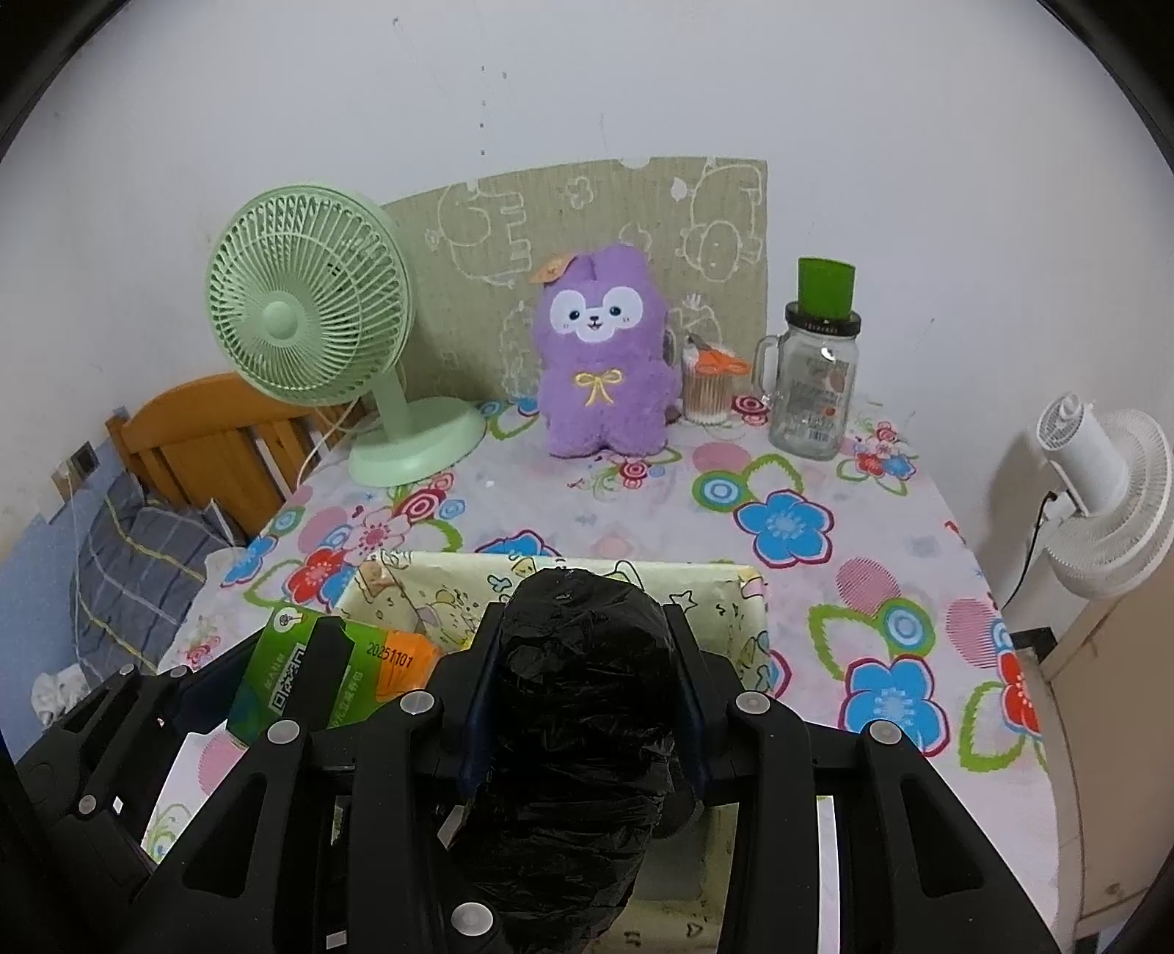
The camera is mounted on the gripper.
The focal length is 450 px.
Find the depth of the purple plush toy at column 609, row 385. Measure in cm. Roughly 40.5 centimetres.
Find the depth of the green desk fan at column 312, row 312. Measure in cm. Roughly 29.2 centimetres.
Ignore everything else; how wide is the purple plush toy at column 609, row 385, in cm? Around 12.0 centimetres, I'd say.
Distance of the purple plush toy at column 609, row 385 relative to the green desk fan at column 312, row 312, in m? Estimated: 0.270 metres.
